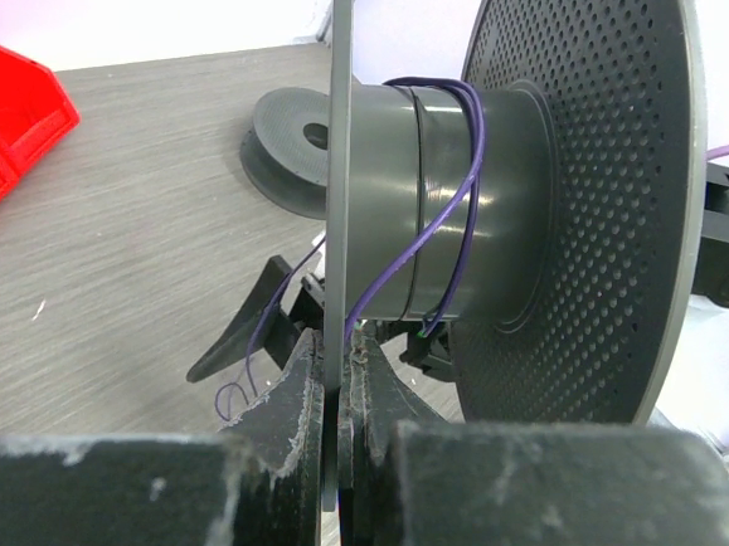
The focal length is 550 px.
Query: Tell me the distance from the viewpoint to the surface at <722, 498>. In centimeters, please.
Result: About 3.2 centimeters.
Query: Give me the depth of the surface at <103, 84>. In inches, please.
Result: About 28.8 inches.
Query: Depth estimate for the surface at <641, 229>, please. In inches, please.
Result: About 4.9 inches.
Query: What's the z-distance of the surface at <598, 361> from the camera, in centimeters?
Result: About 13.8 centimeters.
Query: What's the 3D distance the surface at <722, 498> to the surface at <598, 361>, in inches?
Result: About 4.4 inches.
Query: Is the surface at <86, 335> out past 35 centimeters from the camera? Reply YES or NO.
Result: YES.
